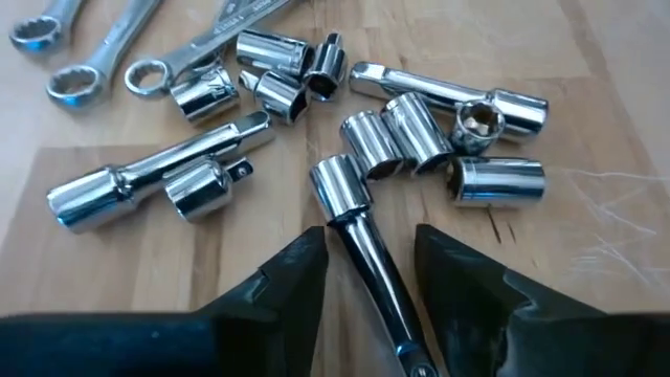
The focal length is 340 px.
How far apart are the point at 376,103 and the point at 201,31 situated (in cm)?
7.4

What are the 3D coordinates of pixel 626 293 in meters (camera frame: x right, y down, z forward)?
(0.084, 0.031, 0.095)

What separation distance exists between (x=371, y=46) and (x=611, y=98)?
9.1 cm

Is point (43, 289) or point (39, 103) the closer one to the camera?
point (43, 289)

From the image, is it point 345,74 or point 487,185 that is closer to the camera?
point 487,185

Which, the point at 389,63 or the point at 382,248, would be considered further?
the point at 389,63

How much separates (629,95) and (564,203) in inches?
2.20

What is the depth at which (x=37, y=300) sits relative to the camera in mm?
90

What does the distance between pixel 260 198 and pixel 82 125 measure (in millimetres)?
68

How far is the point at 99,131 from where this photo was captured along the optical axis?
113mm

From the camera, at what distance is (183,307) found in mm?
90

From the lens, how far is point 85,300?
90 millimetres

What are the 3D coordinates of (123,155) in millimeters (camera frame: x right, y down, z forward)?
(-68, -10, 109)

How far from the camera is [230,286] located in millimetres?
93

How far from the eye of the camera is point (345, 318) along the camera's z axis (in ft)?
0.300

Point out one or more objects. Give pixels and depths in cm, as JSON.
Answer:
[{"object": "chrome bar", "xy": [355, 225], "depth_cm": 9.6}]

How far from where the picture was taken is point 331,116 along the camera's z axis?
11.9cm

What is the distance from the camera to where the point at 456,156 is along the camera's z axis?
4.24 inches
